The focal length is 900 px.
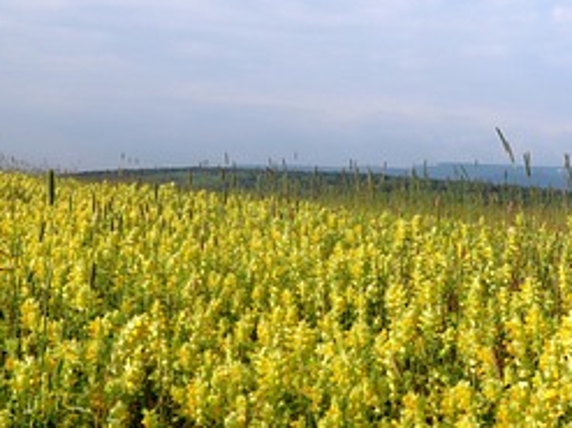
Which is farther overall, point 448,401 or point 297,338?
point 297,338

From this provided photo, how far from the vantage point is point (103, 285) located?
9.37 meters

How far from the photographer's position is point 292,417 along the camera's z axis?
5671 mm

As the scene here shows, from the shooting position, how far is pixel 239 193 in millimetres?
18668

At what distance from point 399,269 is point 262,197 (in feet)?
29.2

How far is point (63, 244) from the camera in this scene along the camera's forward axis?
11.1 meters

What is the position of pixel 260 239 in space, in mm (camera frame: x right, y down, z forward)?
(-281, 307, 11369)

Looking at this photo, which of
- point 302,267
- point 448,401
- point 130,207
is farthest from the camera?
point 130,207

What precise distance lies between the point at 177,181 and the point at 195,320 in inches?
564

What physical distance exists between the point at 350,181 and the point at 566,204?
6746 mm

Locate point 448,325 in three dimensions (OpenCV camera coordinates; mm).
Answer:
(1339, 922, 7405)

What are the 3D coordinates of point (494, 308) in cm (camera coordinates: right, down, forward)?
(166, 77, 711)

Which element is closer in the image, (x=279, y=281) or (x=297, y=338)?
(x=297, y=338)

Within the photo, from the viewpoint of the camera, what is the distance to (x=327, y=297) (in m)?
8.46

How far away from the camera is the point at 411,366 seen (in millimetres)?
6480

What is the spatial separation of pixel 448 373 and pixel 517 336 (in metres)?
0.54

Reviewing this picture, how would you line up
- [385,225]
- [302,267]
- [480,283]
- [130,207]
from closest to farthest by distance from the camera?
[480,283] → [302,267] → [385,225] → [130,207]

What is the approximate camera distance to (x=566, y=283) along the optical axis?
8.19 meters

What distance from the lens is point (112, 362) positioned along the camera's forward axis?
638cm

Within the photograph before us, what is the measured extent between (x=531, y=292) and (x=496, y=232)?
5137 mm

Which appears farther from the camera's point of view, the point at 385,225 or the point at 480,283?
the point at 385,225

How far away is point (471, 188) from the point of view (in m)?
17.3

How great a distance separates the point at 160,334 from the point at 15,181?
43.9 feet
